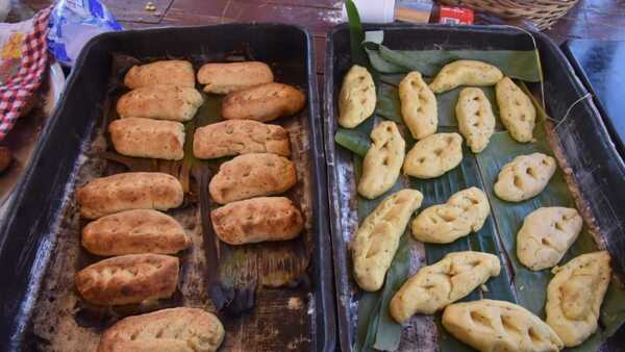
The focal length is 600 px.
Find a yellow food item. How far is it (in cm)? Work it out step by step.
Position in the image: (443, 283)
Edges: (389, 310), (496, 256)
Apparent size = √((496 − 389)² + (310 − 256)²) = 120 px
Real size ≈ 12.9 cm
Depth = focal length × real size ÷ apparent size = 600 × 12.9 ÷ 120 = 64.5 cm
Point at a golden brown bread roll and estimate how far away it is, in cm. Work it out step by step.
Position in the image: (134, 233)
Edges: (82, 234), (185, 233)
Apparent size = √((185 − 82)² + (234 − 233)²) = 103 px
Real size ≈ 11.8 cm
Depth = focal length × real size ÷ apparent size = 600 × 11.8 ÷ 103 = 68.7 cm
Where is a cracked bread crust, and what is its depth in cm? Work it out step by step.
Position in the image: (129, 194)
Edges: (76, 198), (181, 187)
Apparent size = √((181 − 76)² + (198 − 187)²) = 106 px
Real size ≈ 12.6 cm
Depth = focal length × real size ÷ apparent size = 600 × 12.6 ÷ 106 = 71.3 cm
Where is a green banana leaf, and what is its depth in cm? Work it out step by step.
Position in the image: (444, 57)
Edges: (369, 57), (538, 66)
Apparent size = √((538 − 369)² + (66 − 57)²) = 169 px
Real size ≈ 24.4 cm
Depth = focal length × real size ÷ apparent size = 600 × 24.4 ÷ 169 = 86.6 cm
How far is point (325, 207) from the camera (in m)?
0.67
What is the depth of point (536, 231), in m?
0.69
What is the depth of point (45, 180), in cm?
70.1
